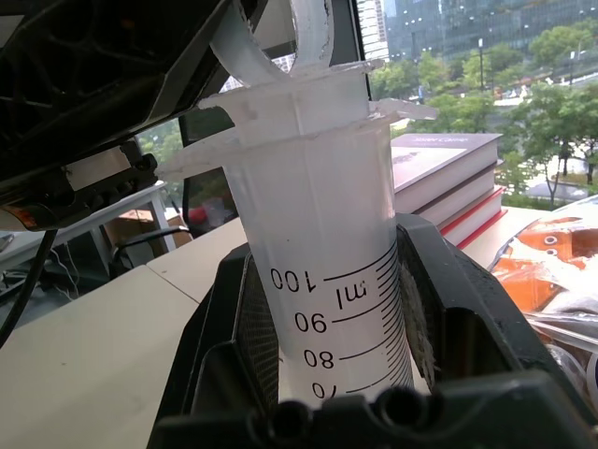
Q1. Estimate the distance between the camera and the surface at (455, 194). (Unit: millimetres)
A1. About 400 millimeters from the camera.

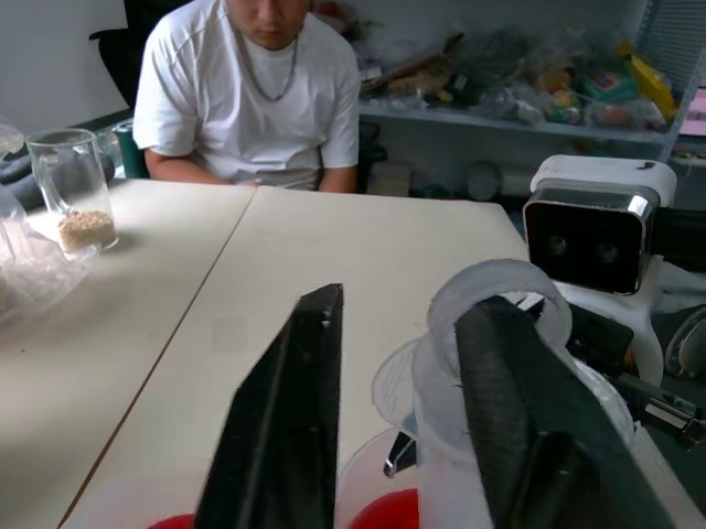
Q2. Estimate the distance between the camera and the surface at (171, 332). (Unit: millimetres)
A2. About 379 millimeters from the camera.

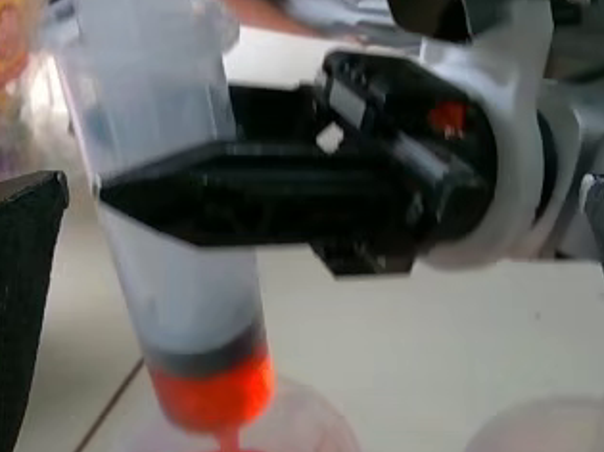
Q3. Estimate the distance between the camera and the surface at (557, 159). (Unit: millimetres)
A3. About 235 millimeters from the camera.

